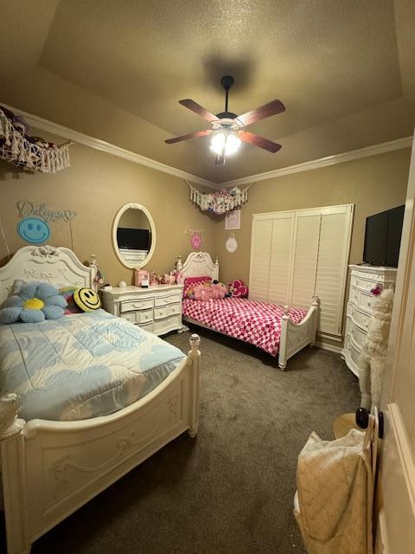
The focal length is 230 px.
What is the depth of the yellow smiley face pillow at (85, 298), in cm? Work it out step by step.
Edge pixels: (73, 299), (100, 299)
True size ≈ 30.4 cm
Size in the image = 100 - 73 = 27 px
Distance from the camera = focal length × true size / size in the image = 230 × 30.4 / 27 = 259.0 cm
